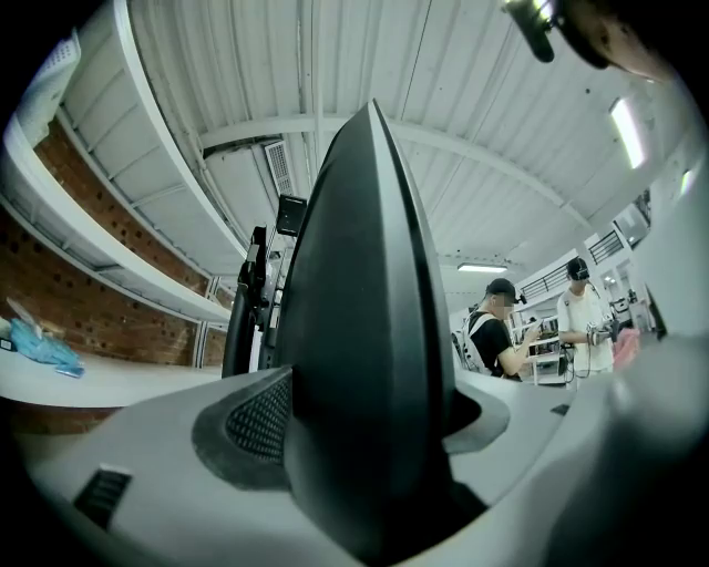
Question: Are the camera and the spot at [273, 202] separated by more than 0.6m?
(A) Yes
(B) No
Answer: A

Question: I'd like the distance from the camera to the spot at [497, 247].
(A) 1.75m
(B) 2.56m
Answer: B

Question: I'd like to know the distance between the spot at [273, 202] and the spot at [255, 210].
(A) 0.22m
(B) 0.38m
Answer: A

